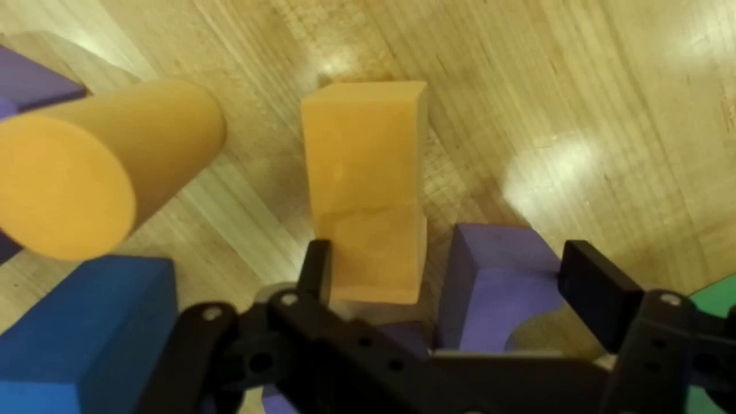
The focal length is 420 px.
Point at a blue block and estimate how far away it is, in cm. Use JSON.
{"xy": [83, 345], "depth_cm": 14.1}
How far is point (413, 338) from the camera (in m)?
0.202
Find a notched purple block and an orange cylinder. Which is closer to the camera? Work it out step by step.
Notched purple block: pixel (499, 289), depth ≈ 16.4 cm
Orange cylinder: pixel (103, 153), depth ≈ 10.0 cm
Depths: 10.0 < 16.4
Closer to the camera: orange cylinder
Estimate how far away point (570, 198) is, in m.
0.191
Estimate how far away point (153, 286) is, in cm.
18.0
